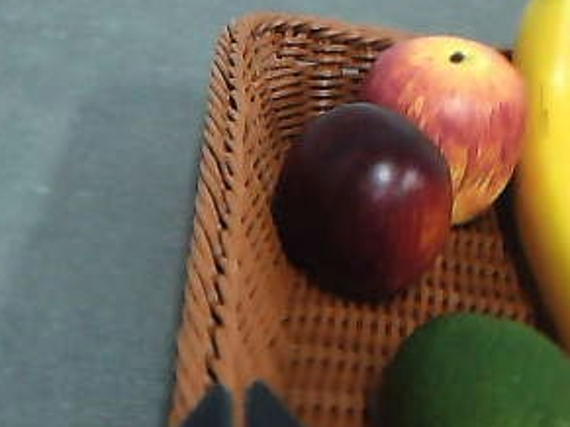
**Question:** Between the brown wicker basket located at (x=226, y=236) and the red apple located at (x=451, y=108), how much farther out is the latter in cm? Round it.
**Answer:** Around 9 cm.

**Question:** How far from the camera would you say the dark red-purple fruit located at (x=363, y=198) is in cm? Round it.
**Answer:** Around 30 cm.

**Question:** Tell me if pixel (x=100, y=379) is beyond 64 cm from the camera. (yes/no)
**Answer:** No.

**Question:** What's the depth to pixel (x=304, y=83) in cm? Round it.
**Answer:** Around 41 cm.

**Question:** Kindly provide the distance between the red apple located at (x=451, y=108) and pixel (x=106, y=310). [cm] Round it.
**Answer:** Around 15 cm.

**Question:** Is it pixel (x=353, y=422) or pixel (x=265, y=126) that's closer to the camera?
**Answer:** Pixel (x=353, y=422).

